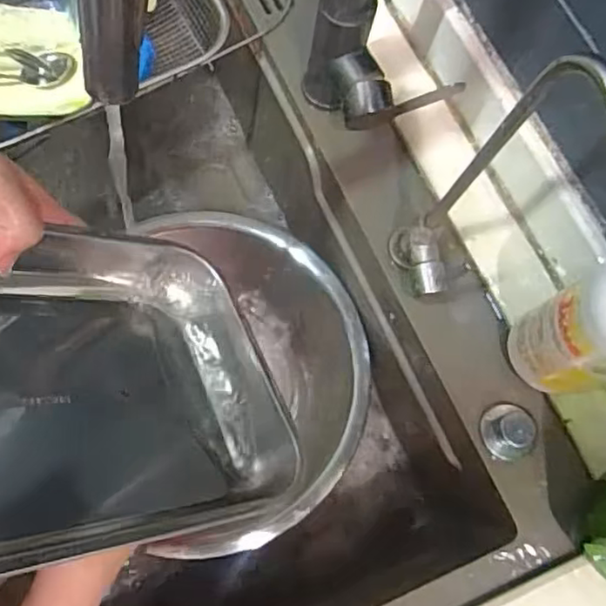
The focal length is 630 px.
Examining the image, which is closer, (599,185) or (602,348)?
(602,348)

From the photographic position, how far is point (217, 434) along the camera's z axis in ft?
1.282

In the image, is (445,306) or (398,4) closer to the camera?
(445,306)

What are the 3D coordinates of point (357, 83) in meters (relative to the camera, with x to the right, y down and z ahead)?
(0.042, -0.176, 0.507)

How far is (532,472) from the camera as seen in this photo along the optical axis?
50.6 cm

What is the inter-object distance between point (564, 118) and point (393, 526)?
41.8cm

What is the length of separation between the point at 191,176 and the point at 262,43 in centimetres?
21.4

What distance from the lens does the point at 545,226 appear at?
525 mm

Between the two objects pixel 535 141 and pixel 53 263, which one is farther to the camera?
pixel 535 141

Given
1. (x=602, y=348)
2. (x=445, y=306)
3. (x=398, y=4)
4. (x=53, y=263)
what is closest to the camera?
(x=53, y=263)

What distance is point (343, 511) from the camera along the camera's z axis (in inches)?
26.64

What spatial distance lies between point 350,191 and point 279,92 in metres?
0.136

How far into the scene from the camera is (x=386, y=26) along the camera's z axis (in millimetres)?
596

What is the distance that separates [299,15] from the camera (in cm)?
60.5

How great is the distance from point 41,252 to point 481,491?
0.505m

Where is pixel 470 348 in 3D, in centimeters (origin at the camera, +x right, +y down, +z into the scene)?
(13.8, 3.8, 53.2)

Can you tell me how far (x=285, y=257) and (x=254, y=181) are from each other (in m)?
0.150

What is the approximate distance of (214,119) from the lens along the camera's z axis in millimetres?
785

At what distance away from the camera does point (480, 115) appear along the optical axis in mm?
544

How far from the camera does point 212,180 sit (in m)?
0.770

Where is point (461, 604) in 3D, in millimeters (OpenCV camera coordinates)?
(114, 219, 465)

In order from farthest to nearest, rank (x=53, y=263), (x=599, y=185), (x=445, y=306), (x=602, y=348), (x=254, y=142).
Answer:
(x=254, y=142) → (x=445, y=306) → (x=599, y=185) → (x=602, y=348) → (x=53, y=263)

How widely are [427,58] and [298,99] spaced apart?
0.397ft
